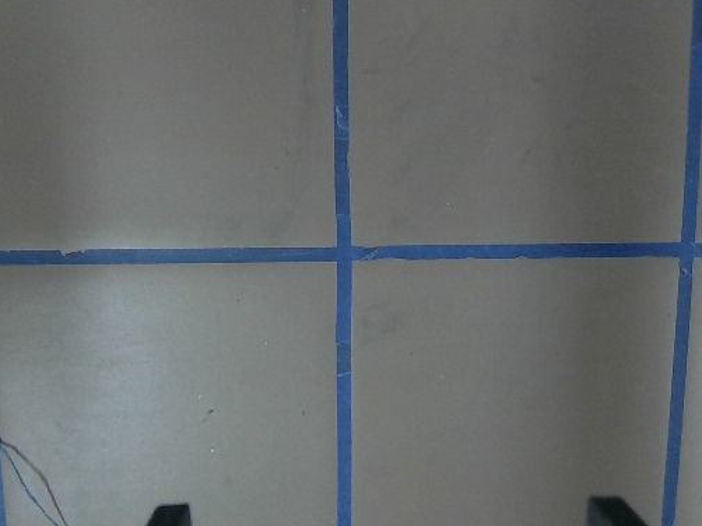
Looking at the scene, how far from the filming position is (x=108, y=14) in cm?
41.9

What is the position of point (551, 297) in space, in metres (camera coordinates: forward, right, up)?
(0.454, 0.139, -0.024)

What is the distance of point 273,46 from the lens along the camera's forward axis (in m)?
0.427

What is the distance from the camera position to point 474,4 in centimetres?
43.1

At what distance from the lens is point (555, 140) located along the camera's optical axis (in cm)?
44.3

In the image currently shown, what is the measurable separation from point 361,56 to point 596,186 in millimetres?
181

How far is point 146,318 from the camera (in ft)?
1.448

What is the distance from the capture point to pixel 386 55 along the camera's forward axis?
43.1cm

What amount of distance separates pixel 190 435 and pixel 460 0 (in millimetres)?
346

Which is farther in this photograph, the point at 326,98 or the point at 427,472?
the point at 427,472

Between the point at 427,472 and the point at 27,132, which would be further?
the point at 427,472

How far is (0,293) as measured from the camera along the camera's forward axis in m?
0.434

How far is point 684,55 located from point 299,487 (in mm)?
396

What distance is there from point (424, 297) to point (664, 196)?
17.8 cm

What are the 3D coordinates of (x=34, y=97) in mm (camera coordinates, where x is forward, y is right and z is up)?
(422, -206, 108)

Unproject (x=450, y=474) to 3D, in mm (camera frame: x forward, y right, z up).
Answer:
(464, 72, -152)

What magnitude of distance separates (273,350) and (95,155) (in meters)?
0.175

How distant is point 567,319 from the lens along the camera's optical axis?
45.6 centimetres

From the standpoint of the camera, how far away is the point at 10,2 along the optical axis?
1.363ft

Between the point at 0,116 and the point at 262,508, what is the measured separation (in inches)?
12.60
